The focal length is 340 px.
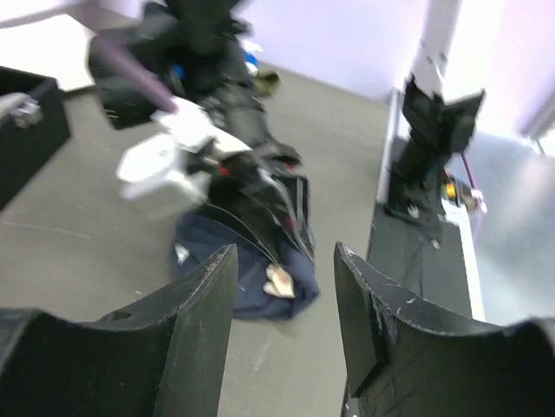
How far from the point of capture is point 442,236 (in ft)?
1.37

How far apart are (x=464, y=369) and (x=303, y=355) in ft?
0.85

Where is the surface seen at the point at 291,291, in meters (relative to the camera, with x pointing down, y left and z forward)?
(0.072, -0.009, 0.298)

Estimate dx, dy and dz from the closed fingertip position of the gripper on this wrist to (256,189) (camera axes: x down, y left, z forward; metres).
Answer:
(-0.032, 0.019, 0.087)

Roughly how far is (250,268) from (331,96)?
43.7 centimetres

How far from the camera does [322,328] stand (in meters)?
0.30

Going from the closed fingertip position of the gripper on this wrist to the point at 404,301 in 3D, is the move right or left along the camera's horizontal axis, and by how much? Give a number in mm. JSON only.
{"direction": "right", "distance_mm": 30}

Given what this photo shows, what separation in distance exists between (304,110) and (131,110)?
1.214 feet

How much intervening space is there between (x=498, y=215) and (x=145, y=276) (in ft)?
1.53

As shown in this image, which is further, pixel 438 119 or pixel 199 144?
pixel 438 119

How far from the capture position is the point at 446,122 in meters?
0.39

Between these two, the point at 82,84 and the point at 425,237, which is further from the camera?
the point at 82,84

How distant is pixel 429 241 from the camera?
0.41m

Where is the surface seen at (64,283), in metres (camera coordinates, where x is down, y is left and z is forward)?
(0.063, 0.184, 0.284)

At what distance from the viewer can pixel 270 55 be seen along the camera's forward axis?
2.459ft

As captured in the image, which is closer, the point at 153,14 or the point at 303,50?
the point at 153,14

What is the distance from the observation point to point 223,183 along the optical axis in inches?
9.55

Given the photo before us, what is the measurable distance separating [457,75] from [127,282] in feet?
1.26

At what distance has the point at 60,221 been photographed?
1.068ft

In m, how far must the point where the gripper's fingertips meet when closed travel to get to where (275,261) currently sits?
0.16

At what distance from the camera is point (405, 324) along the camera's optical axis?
0.211 feet

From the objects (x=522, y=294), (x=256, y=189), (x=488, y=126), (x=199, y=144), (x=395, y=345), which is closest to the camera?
(x=395, y=345)

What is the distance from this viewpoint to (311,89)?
0.65 metres

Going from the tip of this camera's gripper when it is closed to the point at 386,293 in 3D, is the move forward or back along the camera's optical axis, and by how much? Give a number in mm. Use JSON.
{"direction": "back", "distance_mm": 59}

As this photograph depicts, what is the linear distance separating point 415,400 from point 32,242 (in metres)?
0.35

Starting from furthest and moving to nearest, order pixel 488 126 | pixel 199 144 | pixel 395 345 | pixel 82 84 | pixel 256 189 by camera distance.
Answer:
pixel 488 126 → pixel 82 84 → pixel 256 189 → pixel 199 144 → pixel 395 345

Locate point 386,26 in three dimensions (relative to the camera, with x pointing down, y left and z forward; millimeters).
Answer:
(-357, -204, 657)
